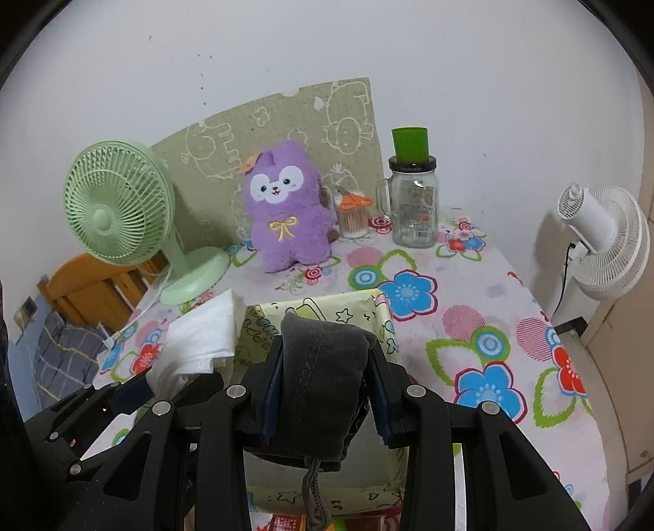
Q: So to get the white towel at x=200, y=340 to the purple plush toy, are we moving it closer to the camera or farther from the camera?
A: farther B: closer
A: A
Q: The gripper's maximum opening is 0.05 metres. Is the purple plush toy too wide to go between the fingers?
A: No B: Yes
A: B
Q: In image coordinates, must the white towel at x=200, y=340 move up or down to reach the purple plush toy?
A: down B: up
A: B
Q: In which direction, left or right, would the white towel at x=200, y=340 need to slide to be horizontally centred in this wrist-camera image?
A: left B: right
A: B
